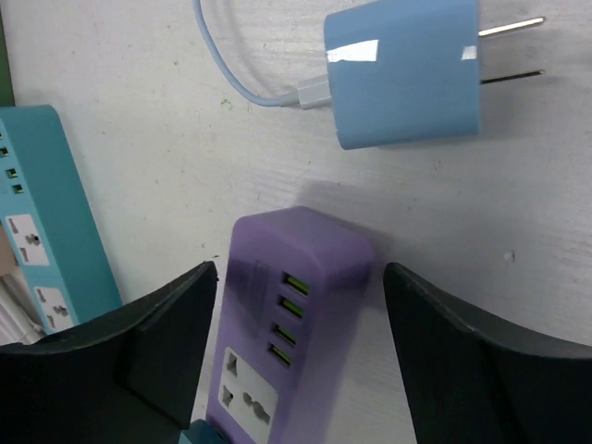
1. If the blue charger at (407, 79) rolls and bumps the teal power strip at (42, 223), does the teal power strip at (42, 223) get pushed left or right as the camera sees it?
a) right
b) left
b
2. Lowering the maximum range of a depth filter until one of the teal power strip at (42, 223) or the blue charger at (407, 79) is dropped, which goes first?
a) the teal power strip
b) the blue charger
a
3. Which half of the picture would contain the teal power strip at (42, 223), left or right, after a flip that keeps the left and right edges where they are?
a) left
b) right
a
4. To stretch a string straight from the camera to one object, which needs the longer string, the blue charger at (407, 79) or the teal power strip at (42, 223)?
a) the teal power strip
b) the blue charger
a
